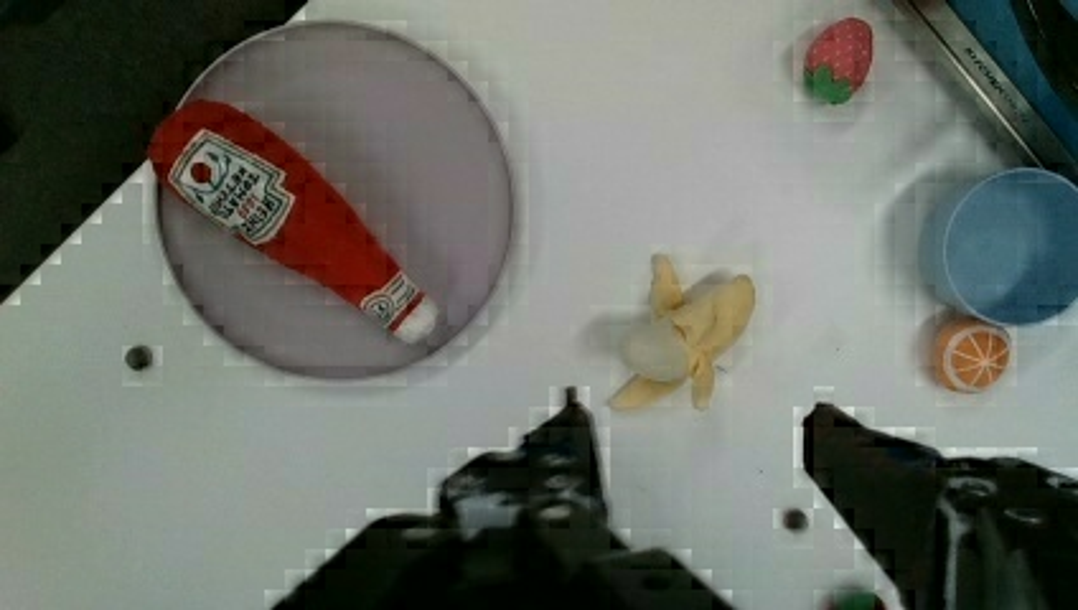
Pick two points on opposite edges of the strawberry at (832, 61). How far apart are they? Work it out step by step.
Actual size ≈ 4.3 cm
Edges: (804, 61), (870, 61)
Apparent size = 870 - 804 = 66 px
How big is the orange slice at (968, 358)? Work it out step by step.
Actual size ≈ 5.0 cm
Edges: (956, 389), (983, 323)
Apparent size = √((983 - 956)² + (389 - 323)²) = 71 px
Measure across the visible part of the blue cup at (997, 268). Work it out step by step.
Actual size ≈ 10.5 cm
Edges: (997, 174), (997, 324)
Apparent size = 324 - 174 = 150 px
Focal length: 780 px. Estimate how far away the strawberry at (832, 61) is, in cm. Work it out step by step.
Distance from the camera = focal length · actual size / apparent size = 780 · 4.3 / 66 = 50.8 cm
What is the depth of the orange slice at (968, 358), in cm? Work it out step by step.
Distance from the camera = focal length · actual size / apparent size = 780 · 5.0 / 71 = 54.9 cm
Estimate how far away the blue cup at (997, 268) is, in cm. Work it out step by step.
Distance from the camera = focal length · actual size / apparent size = 780 · 10.5 / 150 = 54.6 cm
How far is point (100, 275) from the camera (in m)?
0.565
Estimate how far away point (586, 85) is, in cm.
57.4
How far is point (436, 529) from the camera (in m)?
0.103
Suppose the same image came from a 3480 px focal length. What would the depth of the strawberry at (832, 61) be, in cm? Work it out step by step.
Distance from the camera = focal length · actual size / apparent size = 3480 · 4.3 / 66 = 226.7 cm
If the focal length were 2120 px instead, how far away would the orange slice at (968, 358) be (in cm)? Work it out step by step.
Distance from the camera = focal length · actual size / apparent size = 2120 · 5.0 / 71 = 149.3 cm
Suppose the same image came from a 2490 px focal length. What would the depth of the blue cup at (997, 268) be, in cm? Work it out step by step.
Distance from the camera = focal length · actual size / apparent size = 2490 · 10.5 / 150 = 174.3 cm
